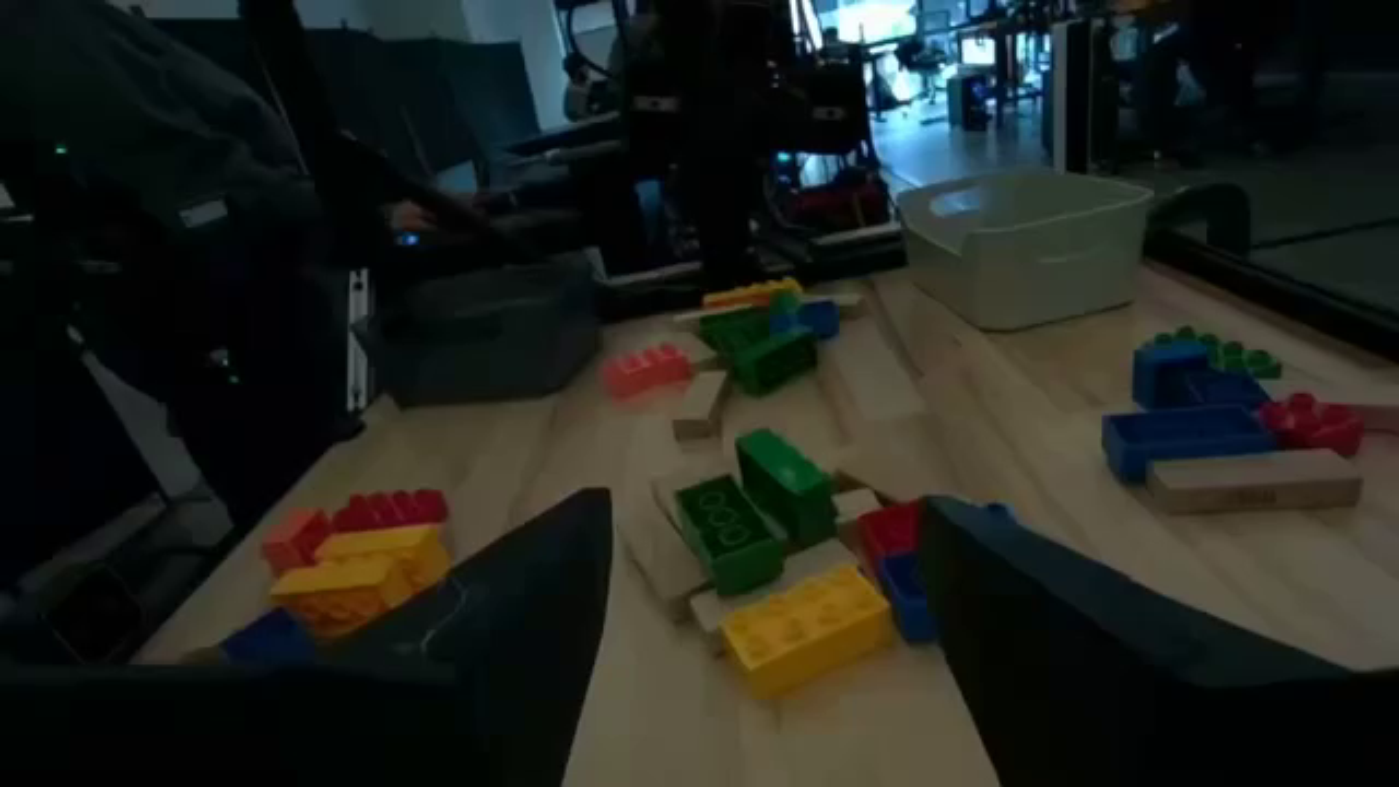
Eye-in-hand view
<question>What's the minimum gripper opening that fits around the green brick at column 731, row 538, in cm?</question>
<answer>3.4 centimetres.</answer>
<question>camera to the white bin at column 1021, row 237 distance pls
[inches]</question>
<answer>19.7 inches.</answer>
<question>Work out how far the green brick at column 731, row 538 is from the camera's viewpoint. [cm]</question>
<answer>31.5 centimetres.</answer>
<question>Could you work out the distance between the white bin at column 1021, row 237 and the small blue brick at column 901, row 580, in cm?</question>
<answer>31.6 centimetres.</answer>
